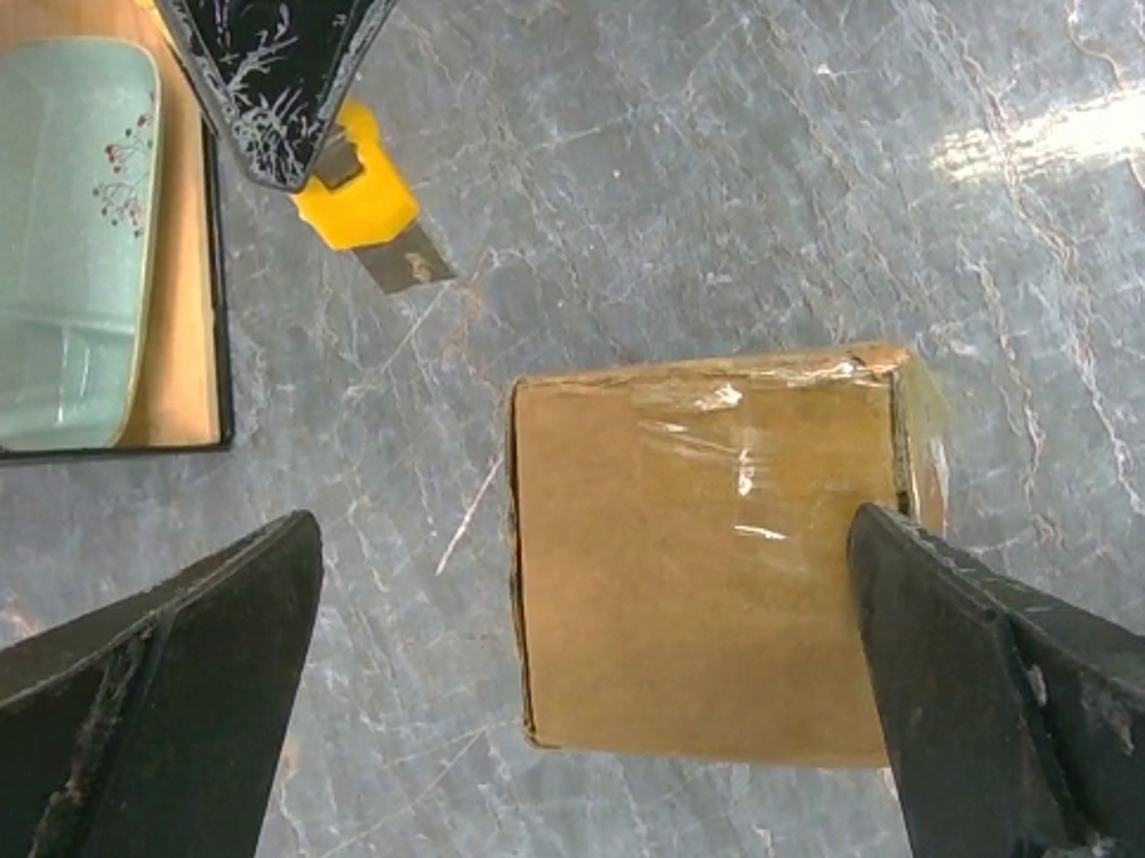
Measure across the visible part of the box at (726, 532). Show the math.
Actual size ~ 7.0 cm
Endpoints: (726, 361), (726, 759)
Size in pixels = 759 - 361 = 398 px
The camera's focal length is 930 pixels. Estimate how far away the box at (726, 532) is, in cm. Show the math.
Distance = focal length * actual size / size in pixels = 930 * 7.0 / 398 = 16.4 cm
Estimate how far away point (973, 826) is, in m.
0.101
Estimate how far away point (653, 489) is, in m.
0.165
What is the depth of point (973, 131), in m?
0.360
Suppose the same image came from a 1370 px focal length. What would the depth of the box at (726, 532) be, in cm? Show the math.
Distance = focal length * actual size / size in pixels = 1370 * 7.0 / 398 = 24.1 cm
